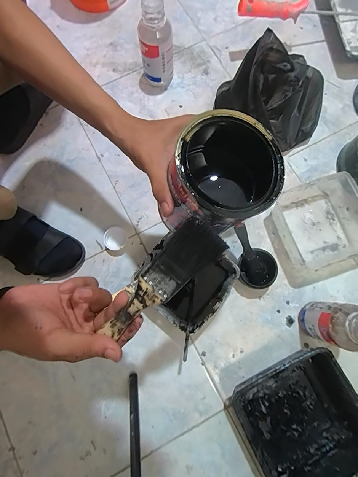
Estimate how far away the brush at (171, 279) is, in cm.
22.3
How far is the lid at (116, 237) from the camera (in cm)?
53.7
